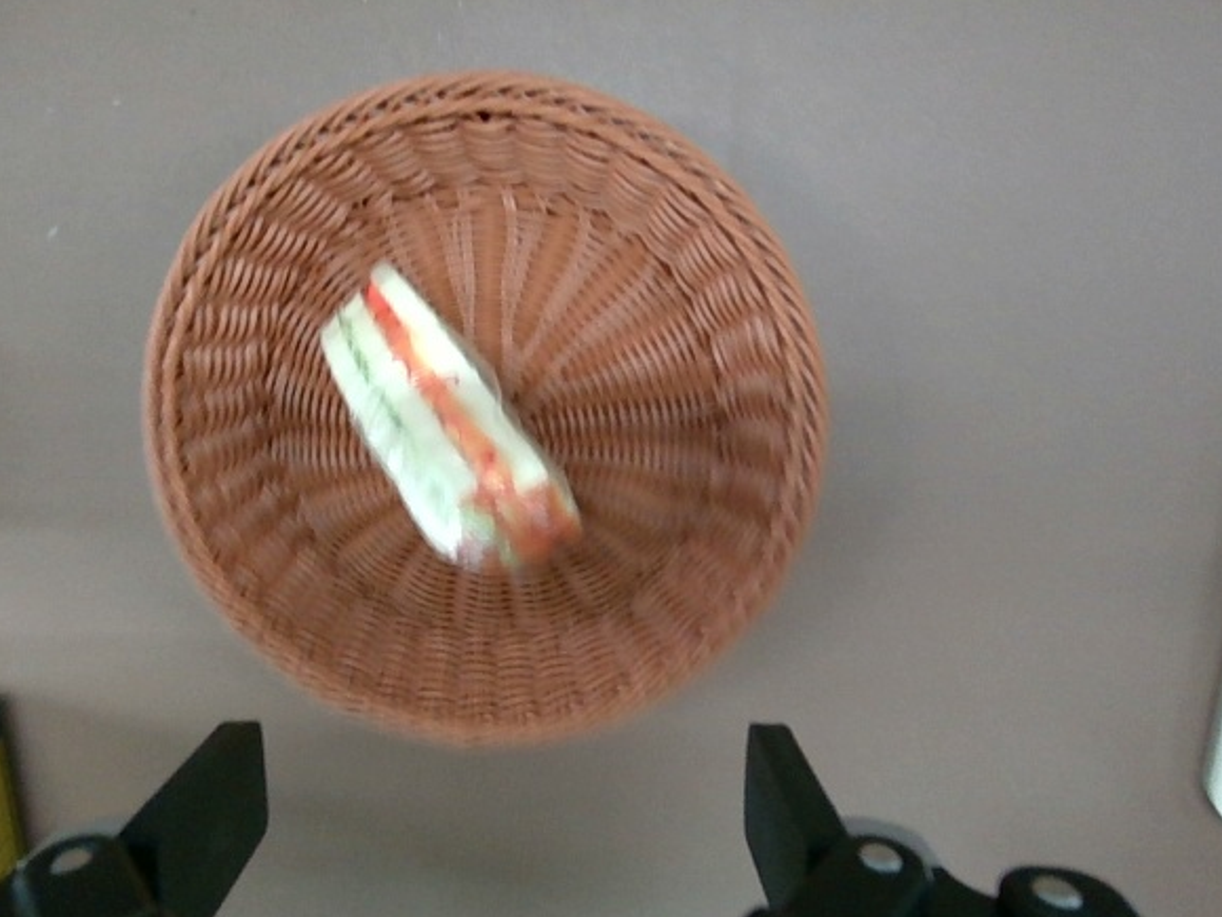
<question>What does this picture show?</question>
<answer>A wrapped sandwich lies in a round brown wicker basket on a grey surface, with black gripper fingers at the bottom of the view.</answer>
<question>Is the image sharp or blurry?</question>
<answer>Somewhat blurry</answer>
<question>the wicker basket seen at (723, 568) how wide</question>
<answer>29.1 centimetres.</answer>
